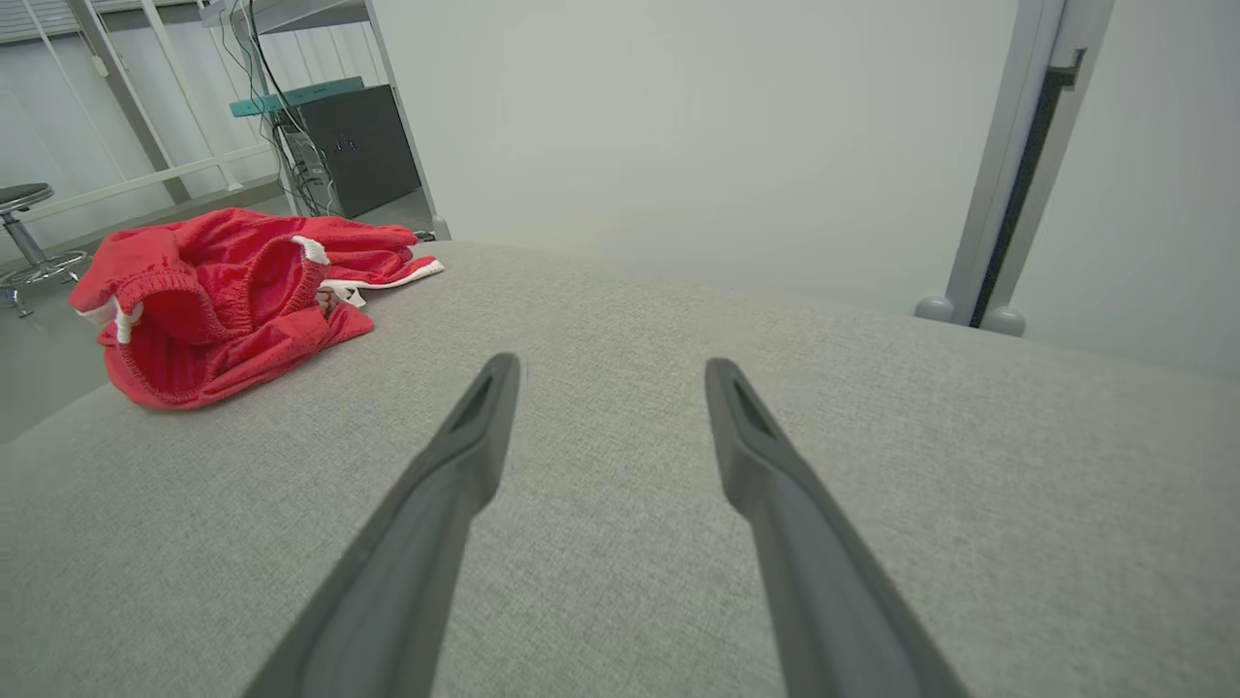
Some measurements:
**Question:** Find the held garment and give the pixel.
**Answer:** I don't see any held garment in this image.

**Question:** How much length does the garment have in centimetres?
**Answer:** around 24.3cm

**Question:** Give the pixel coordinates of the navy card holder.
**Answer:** This photo doesn't show any navy card holder.

